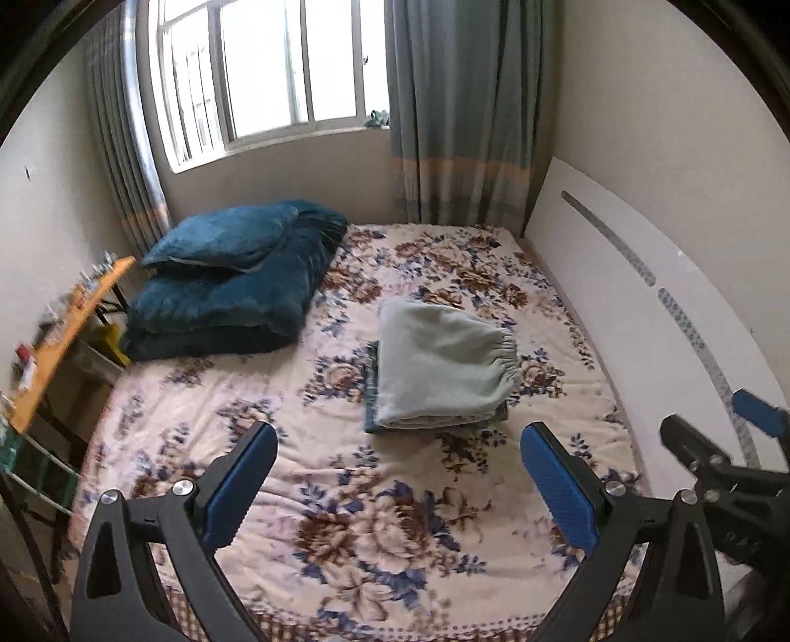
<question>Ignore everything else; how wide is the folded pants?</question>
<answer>28.3 cm.</answer>
